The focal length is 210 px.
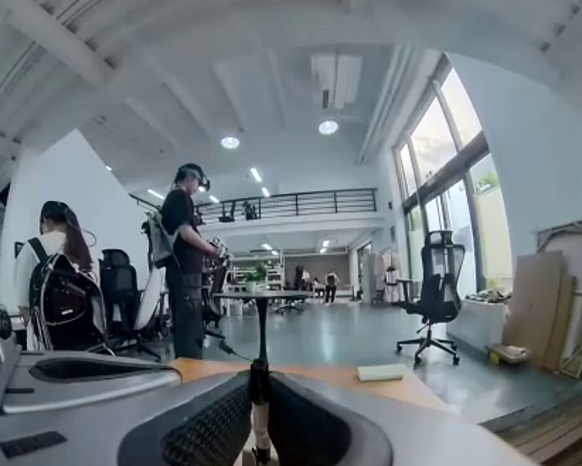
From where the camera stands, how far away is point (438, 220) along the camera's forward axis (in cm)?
399.9

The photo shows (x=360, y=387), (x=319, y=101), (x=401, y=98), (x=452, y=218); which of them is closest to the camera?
(x=360, y=387)

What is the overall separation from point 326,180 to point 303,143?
137.3 centimetres

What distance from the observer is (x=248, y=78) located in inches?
181.32

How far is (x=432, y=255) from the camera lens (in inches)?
73.36

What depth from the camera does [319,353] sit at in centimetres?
214.3

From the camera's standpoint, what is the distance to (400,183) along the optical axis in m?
5.467

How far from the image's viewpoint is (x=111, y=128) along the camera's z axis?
4898 millimetres

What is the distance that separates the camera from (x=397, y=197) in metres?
5.398

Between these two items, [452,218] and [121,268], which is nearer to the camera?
[121,268]

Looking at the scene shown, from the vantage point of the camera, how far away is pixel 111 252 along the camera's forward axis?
1.479 metres

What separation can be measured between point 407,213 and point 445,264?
3.811 meters

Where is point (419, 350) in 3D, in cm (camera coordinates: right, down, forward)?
(130.0, 108.6, 175.7)

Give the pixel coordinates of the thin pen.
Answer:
[258, 412]

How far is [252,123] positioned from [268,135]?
0.659 metres

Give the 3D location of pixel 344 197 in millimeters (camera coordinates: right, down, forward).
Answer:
(1627, -1085, 6534)

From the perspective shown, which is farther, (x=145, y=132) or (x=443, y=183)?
(x=145, y=132)

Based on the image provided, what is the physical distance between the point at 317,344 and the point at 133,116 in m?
7.135
